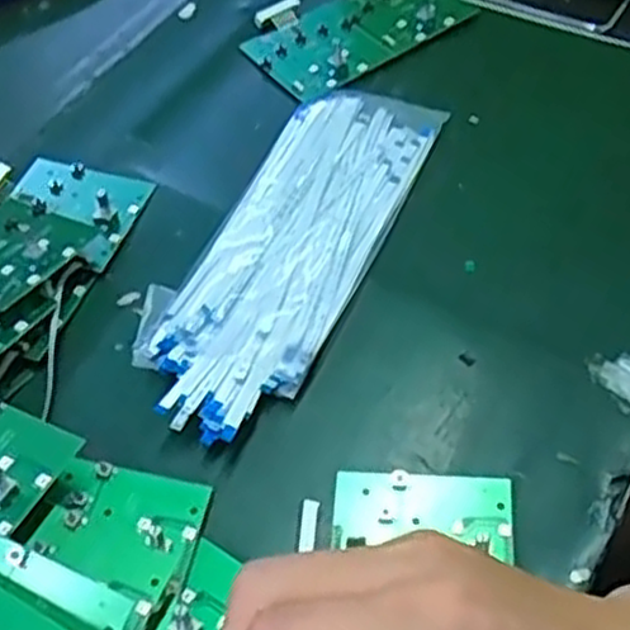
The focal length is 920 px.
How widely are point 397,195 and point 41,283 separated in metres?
0.208

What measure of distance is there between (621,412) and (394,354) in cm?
11.6

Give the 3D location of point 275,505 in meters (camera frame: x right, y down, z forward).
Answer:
(-0.018, 0.088, 0.429)

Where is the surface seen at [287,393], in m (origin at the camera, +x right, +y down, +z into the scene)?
(-0.014, 0.039, 0.456)

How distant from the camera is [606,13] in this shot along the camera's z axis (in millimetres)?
641

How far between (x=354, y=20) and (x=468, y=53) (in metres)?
0.086

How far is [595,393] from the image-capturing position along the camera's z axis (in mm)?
457

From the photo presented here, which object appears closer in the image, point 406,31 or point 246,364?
point 246,364

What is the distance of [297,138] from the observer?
0.578m

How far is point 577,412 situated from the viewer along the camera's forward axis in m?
0.451

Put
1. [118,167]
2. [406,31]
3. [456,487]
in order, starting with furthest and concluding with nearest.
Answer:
[406,31], [118,167], [456,487]

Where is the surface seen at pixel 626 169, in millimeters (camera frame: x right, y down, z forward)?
(189, -88, 555)

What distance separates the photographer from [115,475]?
0.433 m

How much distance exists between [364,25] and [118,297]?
0.924 feet

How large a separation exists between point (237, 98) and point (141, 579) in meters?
0.343

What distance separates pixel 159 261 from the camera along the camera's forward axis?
523 millimetres

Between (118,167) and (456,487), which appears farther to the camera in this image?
(118,167)

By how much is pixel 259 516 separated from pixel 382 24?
1.252ft

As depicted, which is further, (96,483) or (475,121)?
(475,121)

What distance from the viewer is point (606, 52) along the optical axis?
2.029ft

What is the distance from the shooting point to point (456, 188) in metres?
0.553

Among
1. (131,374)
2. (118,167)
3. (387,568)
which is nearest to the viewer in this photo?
(387,568)

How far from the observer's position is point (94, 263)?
520 millimetres
